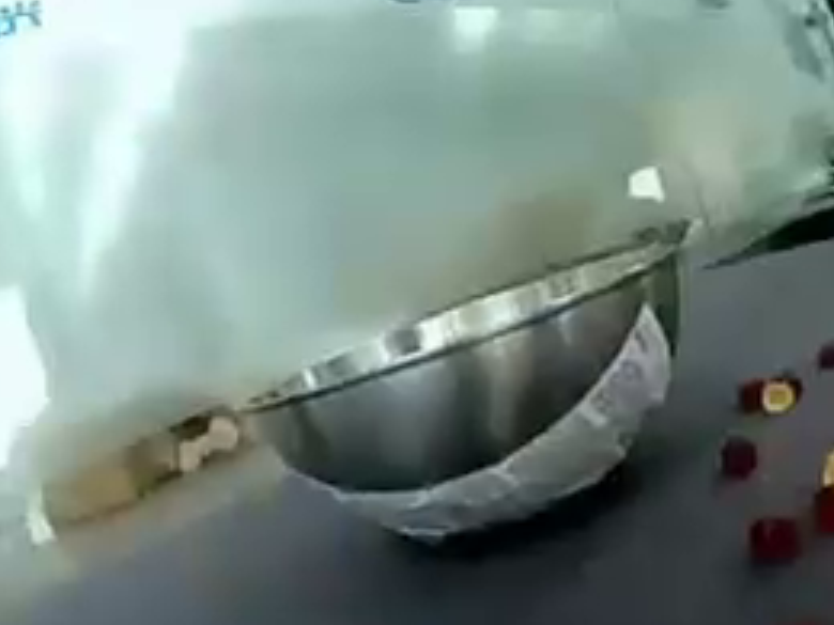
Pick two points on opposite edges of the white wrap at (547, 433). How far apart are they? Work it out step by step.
Actual span ~ 12.8 cm
Opposite edges: (381, 524), (668, 368)
Apparent span = sqrt((668 - 381)**2 + (524 - 368)**2) = 327 px
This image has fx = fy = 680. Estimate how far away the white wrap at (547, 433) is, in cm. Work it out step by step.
Distance = focal length * actual span / apparent span = 680 * 12.8 / 327 = 26.6 cm
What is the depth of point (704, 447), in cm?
30.0
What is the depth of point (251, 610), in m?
0.292
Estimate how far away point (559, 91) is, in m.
0.983
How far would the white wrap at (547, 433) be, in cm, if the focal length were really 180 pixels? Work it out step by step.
Distance = focal length * actual span / apparent span = 180 * 12.8 / 327 = 7.0 cm
